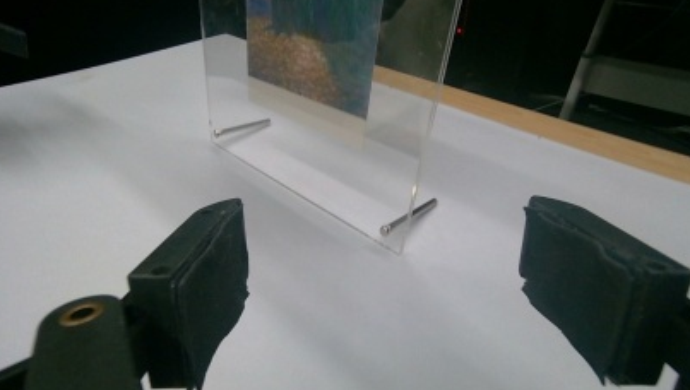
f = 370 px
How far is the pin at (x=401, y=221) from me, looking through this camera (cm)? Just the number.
27.2
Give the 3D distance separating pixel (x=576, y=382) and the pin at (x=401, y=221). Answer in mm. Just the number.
138
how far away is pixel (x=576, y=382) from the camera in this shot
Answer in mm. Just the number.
195
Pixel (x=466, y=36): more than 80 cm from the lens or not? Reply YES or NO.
YES
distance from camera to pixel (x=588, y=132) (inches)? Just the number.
17.4
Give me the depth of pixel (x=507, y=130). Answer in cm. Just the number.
40.9
